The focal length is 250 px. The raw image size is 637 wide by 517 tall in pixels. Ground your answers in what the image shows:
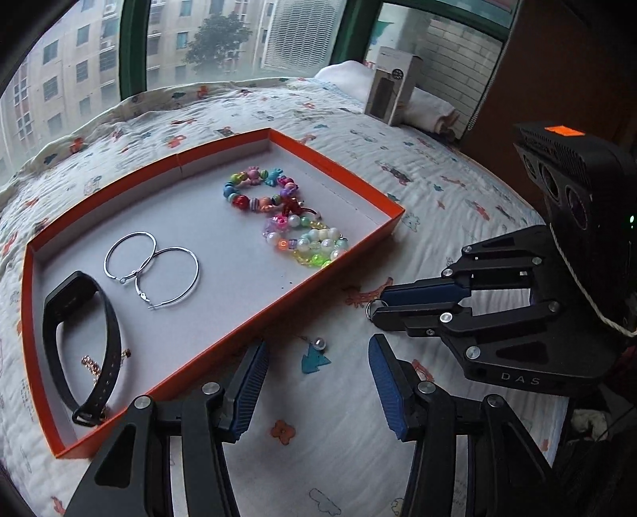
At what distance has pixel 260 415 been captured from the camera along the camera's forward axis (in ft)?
0.37

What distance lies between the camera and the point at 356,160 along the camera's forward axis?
0.30 m

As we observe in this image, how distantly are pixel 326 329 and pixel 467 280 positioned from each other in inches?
3.75

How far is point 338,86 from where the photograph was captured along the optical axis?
1.667 feet

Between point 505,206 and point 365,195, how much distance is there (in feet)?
1.09

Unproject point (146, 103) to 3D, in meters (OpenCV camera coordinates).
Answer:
(-0.319, -0.320, 0.279)

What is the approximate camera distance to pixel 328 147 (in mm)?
309

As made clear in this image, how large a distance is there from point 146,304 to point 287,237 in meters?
0.11

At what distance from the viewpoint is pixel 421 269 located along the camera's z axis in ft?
0.66

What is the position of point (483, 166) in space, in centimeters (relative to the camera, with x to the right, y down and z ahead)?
(38.9, -26.2, 44.3)

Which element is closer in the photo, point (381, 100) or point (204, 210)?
point (204, 210)

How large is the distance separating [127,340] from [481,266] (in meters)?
0.23

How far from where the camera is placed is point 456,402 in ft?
0.24

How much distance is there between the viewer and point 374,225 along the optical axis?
0.726ft

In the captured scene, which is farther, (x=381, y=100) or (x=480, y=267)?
(x=381, y=100)

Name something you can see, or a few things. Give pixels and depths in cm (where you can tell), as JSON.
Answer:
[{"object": "flat orange cardboard tray", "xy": [247, 319]}, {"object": "cartoon-print quilt", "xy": [457, 186], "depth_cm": 33.0}]

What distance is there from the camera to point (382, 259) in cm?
19.8

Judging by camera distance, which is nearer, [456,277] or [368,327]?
[456,277]
